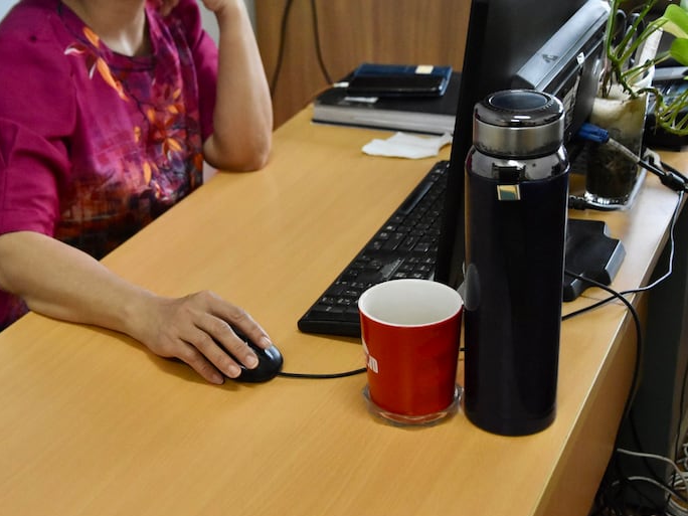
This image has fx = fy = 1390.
nearer item, the white tissue vs the thermos lid: the thermos lid
the black thermos flask_width: 7cm
camera depth of the black keyboard: 139cm
the black thermos flask distance from lens: 106cm
